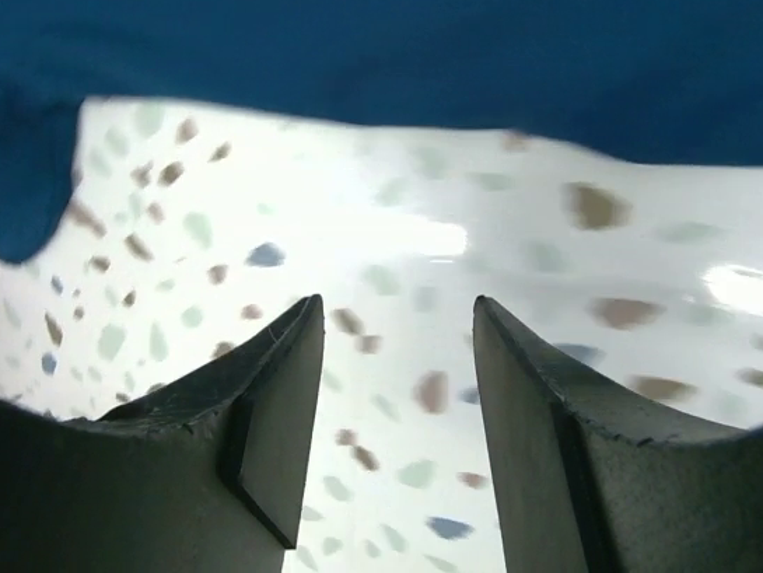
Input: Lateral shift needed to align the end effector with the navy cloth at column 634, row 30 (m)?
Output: Should be 0.072 m right.
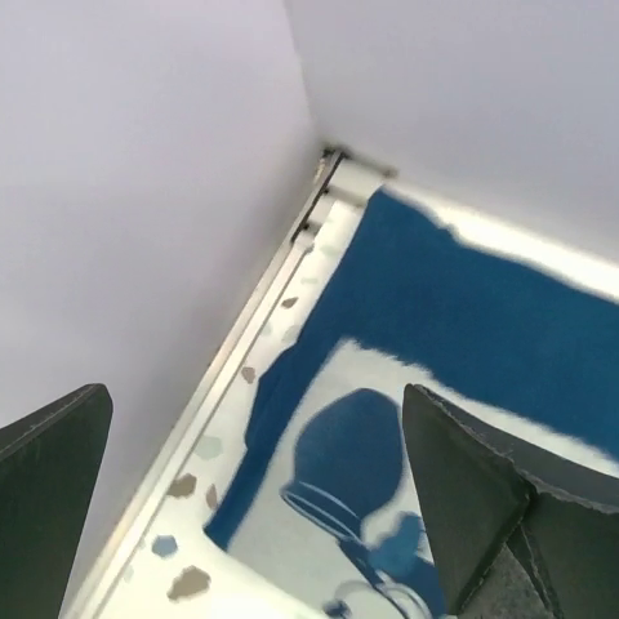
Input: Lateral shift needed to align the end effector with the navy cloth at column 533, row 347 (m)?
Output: Should be 0.149 m right.
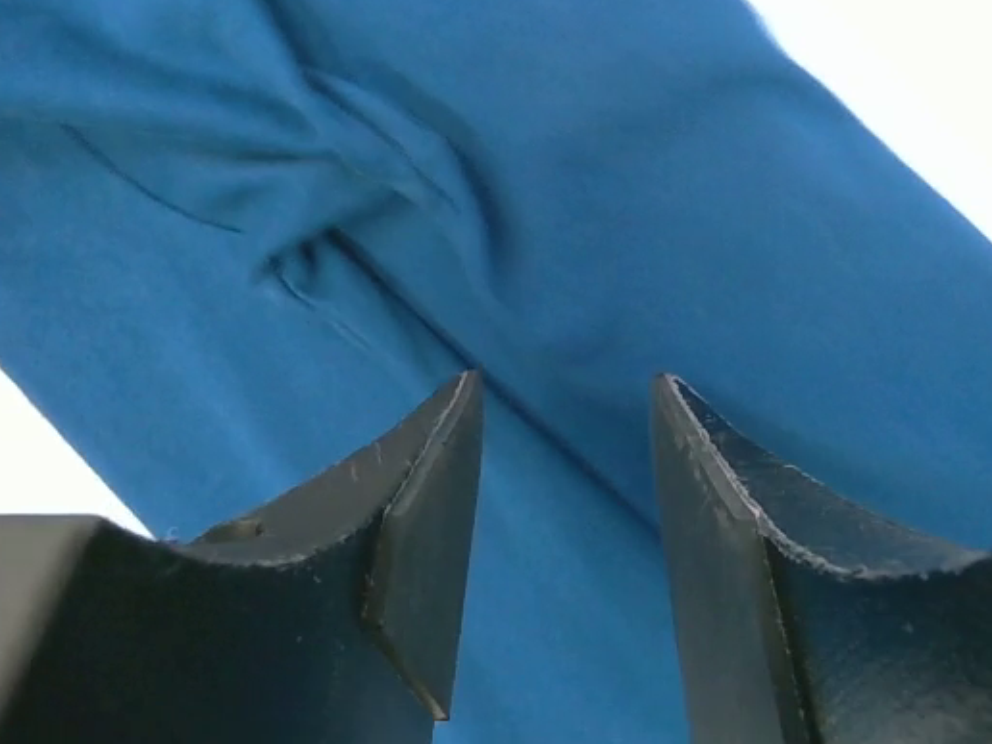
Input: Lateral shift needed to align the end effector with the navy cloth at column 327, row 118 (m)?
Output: Should be 0.054 m left.
